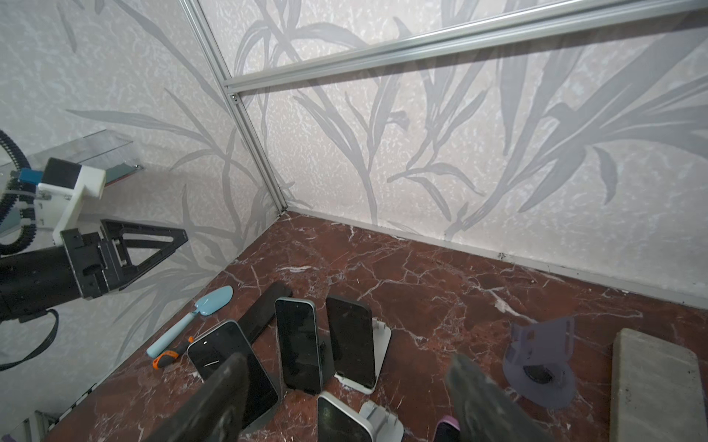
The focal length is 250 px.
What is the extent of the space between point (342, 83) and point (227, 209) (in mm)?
503

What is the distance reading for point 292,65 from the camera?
0.530 meters

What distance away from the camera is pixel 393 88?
0.481 meters

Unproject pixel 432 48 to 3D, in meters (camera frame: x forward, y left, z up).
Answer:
(0.373, -0.130, 0.246)

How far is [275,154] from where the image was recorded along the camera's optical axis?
2.618 ft

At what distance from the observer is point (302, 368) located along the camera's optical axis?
0.394 m

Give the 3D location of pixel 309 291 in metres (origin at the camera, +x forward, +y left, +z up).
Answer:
(0.579, 0.085, -0.150)

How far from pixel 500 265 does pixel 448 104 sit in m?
0.314

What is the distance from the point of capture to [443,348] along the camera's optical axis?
416 millimetres

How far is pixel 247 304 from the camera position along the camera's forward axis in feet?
1.952

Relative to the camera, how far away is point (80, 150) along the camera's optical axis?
0.509 metres

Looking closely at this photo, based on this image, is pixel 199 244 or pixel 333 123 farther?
pixel 199 244

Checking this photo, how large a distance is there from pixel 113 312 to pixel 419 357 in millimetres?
709

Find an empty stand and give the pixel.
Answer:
[540, 363]

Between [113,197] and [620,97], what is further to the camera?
[113,197]

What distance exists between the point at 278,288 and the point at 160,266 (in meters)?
0.341

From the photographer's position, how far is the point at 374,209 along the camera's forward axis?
2.293 ft

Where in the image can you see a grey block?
[652,386]

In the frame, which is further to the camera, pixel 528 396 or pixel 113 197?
pixel 113 197
